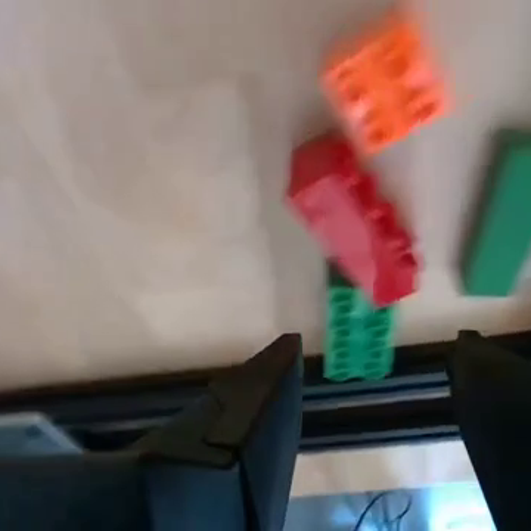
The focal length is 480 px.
[request] Reading the objects left to right like words in a sentence, does the red block at pixel (353,235) come after or before the long green bar at pixel (509,211)?
[reply] before
[request] With only rightward moves allowed in the camera's view, which of the long green bar at pixel (509,211) or the red block at pixel (353,235) should be moved to close the gap between them?
[reply] the red block
[request] Suppose you list the objects from nearest to farthest relative to the camera. Is the orange block at pixel (387,84) listed later than the short green block at pixel (357,331)?
[reply] no
[request] A gripper starting at the camera moves straight at a fixed speed. Which of the orange block at pixel (387,84) or the short green block at pixel (357,331) takes more time to reach?
[reply] the short green block
